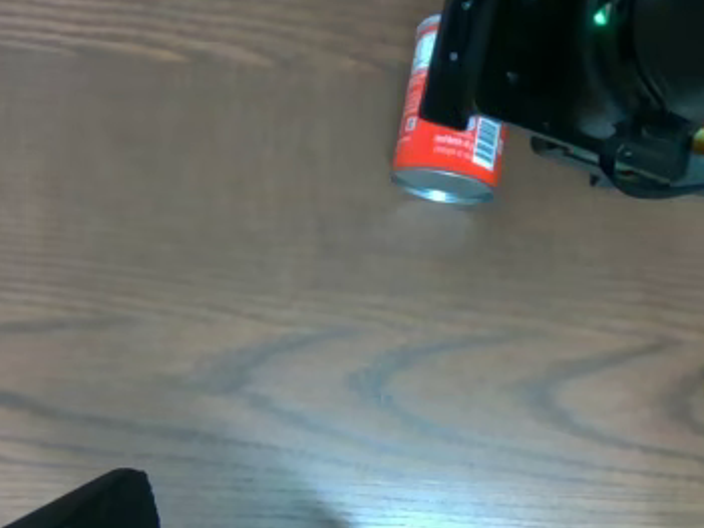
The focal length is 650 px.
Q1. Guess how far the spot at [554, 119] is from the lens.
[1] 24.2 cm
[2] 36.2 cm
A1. 1

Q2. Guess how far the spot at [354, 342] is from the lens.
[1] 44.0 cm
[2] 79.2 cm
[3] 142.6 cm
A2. 1

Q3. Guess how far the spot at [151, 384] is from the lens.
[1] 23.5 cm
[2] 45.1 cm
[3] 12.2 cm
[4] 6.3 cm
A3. 2

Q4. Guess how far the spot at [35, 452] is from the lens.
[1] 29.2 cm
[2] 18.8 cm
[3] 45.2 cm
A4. 3

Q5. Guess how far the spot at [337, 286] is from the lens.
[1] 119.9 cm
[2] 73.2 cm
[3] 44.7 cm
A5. 3

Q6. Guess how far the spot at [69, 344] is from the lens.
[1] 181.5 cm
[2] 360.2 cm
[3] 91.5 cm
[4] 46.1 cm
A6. 4

